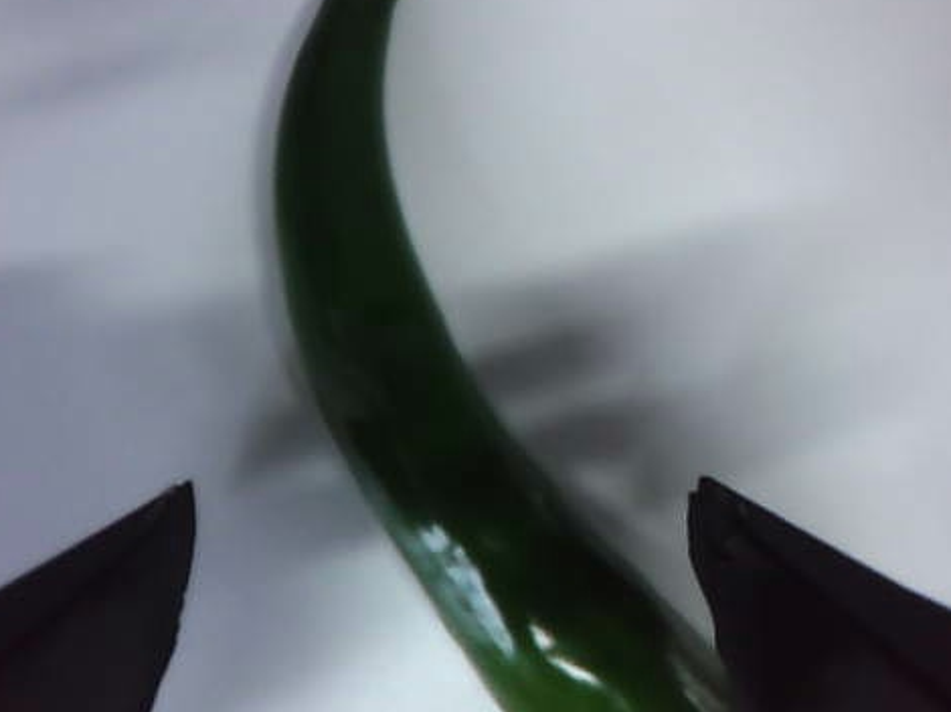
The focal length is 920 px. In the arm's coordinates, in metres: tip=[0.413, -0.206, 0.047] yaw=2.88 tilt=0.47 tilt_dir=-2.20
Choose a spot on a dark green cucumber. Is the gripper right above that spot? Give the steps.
Dark green cucumber: pixel (367, 286)
Where the gripper would land: (443, 512)
Gap right in the image ~ -0.012 m
Gap up in the image ~ 0.033 m
Image right, in the arm's axes = (cos(yaw), sin(yaw)) = (cos(2.88), sin(2.88)) = (-0.966, 0.259)
Image up, in the arm's axes = (-sin(yaw), cos(yaw)) = (-0.259, -0.966)
Move = gap right * image right + gap up * image up = -0.012 * (-0.966, 0.259) + 0.033 * (-0.259, -0.966) = (0.003, -0.035) m
New position = tip + move = (0.413, -0.206) + (0.003, -0.035) = (0.416, -0.241) m
Distance to move = sqrt(0.003**2 + (-0.035)**2) = 0.035 m
Lined up (within 0.02 m)? 0.035 >= 0.02, so no
